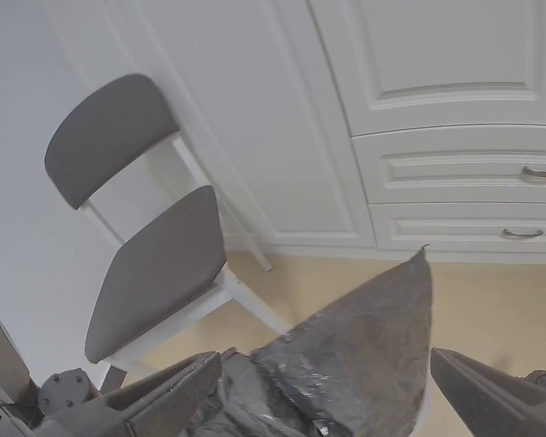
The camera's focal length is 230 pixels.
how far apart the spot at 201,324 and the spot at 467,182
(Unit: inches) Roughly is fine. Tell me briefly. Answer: Looks like 40 in.
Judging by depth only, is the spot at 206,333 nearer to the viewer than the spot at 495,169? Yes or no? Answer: no
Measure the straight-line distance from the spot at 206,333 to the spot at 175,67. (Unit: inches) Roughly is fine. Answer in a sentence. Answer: They're about 34 in apart.
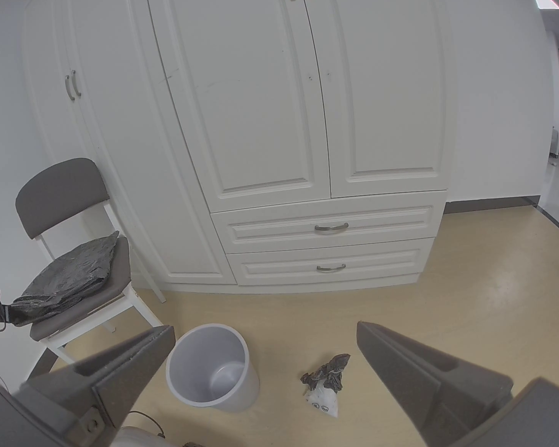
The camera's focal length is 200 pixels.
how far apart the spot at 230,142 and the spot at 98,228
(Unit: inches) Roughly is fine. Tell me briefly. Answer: Looks like 33 in.
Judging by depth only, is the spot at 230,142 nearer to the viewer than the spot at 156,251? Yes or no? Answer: yes
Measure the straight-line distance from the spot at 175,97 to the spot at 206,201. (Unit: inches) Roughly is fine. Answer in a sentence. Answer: They're about 13 in apart.
